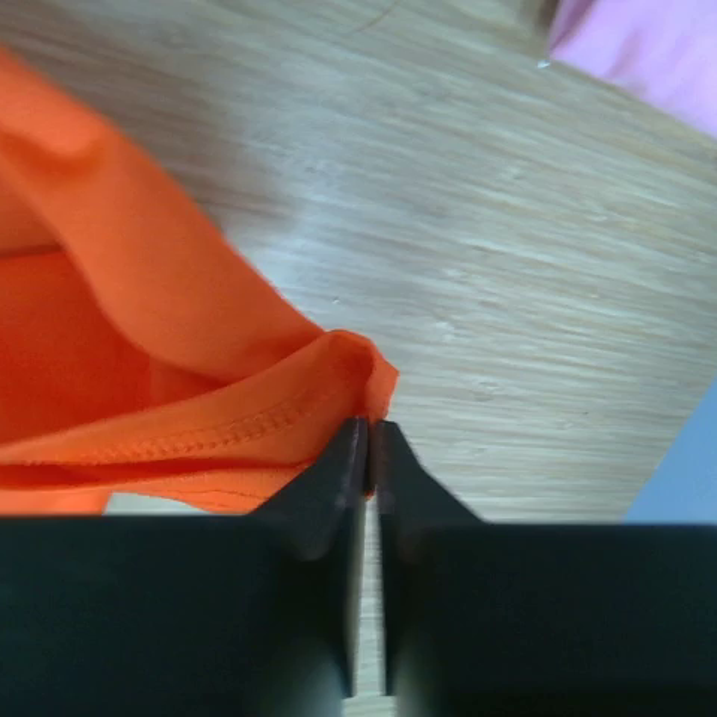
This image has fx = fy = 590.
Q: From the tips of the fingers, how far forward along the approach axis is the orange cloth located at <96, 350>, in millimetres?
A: 44
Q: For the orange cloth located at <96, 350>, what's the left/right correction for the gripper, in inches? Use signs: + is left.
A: 3.6
